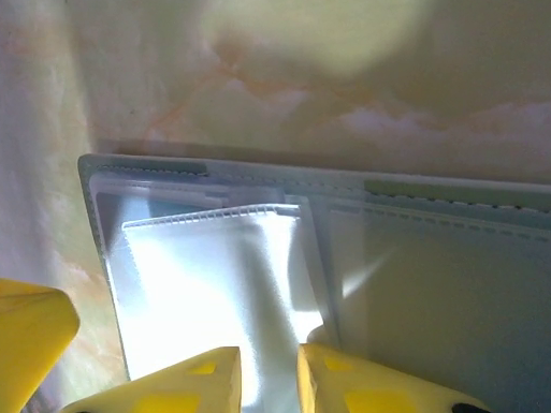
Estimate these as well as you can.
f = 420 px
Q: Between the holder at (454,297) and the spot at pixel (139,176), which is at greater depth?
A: Between the holder at (454,297) and the spot at pixel (139,176), the more distant from the lens is the spot at pixel (139,176).
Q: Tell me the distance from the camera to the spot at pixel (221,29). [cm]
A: Seen from the camera, the spot at pixel (221,29) lies at a depth of 8.9 cm.
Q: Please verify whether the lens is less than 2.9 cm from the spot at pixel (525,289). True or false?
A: false
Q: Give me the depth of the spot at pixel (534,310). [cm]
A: Looking through the camera, the spot at pixel (534,310) is about 6.4 cm away.
